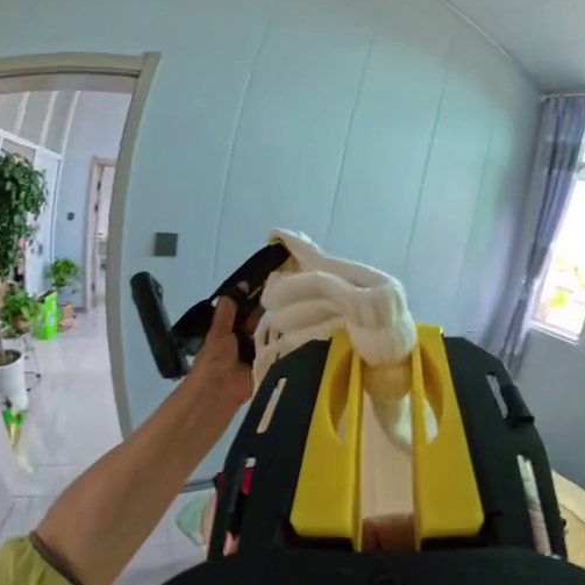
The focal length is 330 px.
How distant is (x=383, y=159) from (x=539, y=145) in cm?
191.1

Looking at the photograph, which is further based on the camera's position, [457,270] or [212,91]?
[457,270]

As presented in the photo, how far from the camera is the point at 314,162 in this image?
2029mm

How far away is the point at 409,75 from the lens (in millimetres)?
2069

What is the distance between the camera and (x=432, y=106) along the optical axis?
2167mm

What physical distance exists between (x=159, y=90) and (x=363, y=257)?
165.3 centimetres

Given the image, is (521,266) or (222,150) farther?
(521,266)

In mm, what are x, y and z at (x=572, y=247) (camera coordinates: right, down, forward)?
(2467, -528, 2243)

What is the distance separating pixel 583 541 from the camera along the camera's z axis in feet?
2.800

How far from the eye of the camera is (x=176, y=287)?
6.376ft

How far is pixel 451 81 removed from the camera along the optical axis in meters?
2.166

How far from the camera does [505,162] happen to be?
2458 millimetres

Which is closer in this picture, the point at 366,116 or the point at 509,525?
the point at 509,525

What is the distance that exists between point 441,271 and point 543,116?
2149 mm

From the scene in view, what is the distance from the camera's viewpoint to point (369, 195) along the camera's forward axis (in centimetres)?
216.9

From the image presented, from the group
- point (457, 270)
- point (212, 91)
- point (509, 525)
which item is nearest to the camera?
point (509, 525)

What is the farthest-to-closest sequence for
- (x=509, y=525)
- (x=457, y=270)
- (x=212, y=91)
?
(x=457, y=270) > (x=212, y=91) > (x=509, y=525)

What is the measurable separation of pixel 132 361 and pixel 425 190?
230.5 centimetres

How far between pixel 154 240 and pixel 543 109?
3.686 meters

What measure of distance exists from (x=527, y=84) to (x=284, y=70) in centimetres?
244.5

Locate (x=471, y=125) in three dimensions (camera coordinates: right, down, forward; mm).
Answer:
(1360, -1459, 2295)

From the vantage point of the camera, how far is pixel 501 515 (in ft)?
0.150

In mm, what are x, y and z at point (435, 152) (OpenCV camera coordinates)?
(1008, -1100, 2247)
